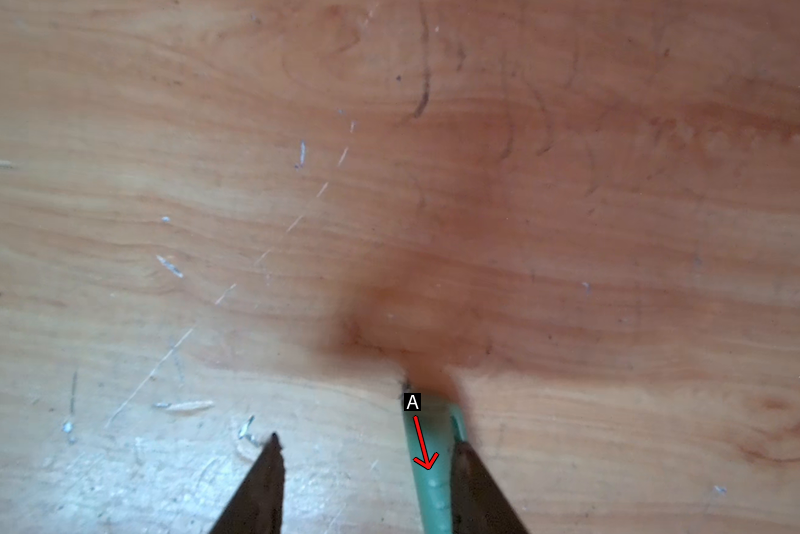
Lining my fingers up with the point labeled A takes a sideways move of 2 centimeters right.
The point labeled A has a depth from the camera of 11 centimeters.
